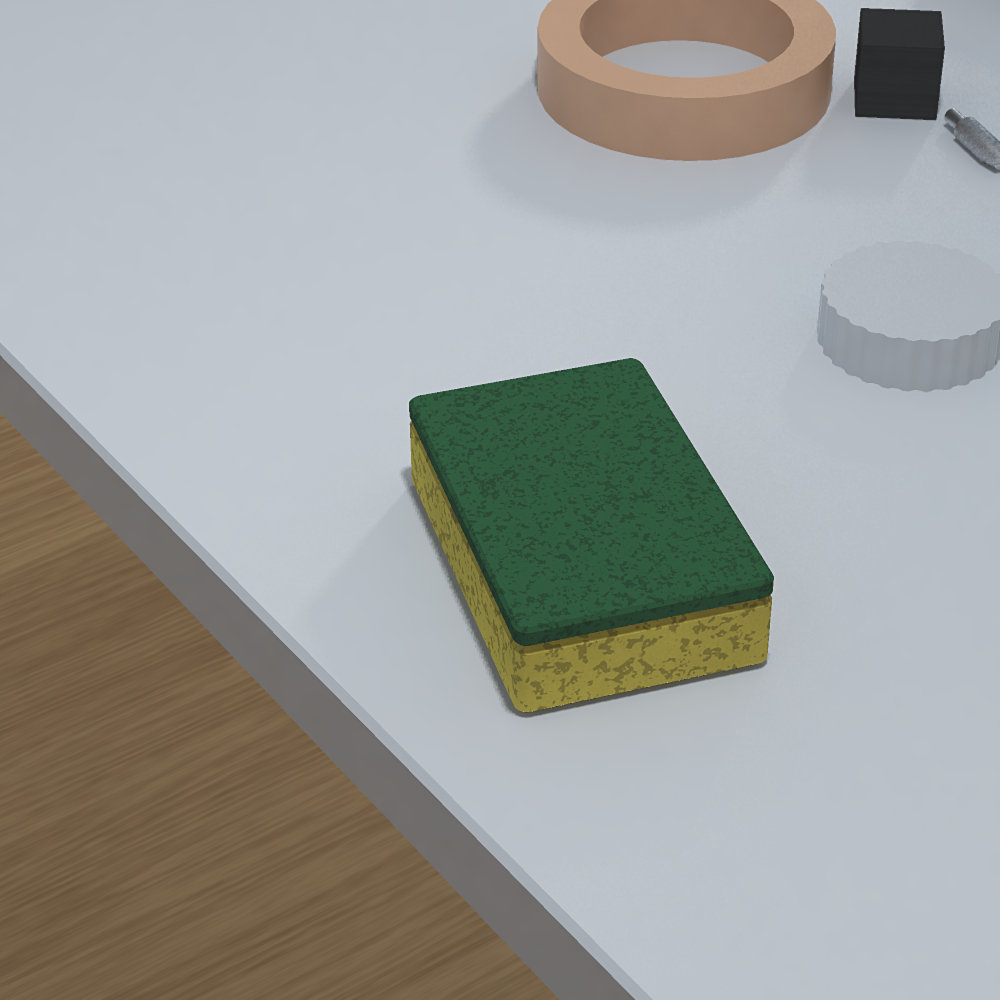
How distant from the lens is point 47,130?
2.720 ft

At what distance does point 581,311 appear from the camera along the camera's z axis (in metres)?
0.73

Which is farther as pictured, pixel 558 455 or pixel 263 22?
pixel 263 22

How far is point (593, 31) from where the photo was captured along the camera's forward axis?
0.86m

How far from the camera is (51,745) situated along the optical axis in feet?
5.47

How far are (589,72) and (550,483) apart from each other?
24.0cm

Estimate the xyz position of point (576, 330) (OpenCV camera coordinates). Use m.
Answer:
(0.024, -0.052, 0.726)

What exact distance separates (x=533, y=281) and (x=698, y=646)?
19.4 centimetres

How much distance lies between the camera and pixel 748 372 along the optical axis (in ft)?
2.32

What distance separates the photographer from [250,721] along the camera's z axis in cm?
168.5

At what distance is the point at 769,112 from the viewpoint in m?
0.81

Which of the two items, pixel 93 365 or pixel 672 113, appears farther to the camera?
pixel 672 113

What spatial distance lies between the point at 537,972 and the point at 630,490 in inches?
5.11

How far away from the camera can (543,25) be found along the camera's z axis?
0.84 meters

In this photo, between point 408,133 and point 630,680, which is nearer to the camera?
point 630,680

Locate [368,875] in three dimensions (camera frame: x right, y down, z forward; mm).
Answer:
(-87, 249, 1566)

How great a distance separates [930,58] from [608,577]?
0.31 meters
